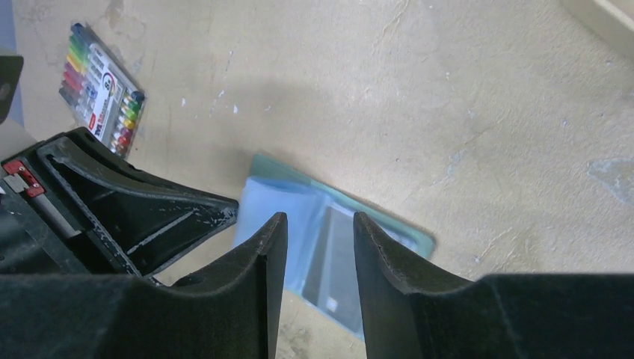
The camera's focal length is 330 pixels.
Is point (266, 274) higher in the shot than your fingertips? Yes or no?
no
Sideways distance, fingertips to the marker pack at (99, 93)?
left: 25.7 centimeters
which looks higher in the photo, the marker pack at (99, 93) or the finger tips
the marker pack at (99, 93)
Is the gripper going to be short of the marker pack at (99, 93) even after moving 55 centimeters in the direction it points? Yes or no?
no
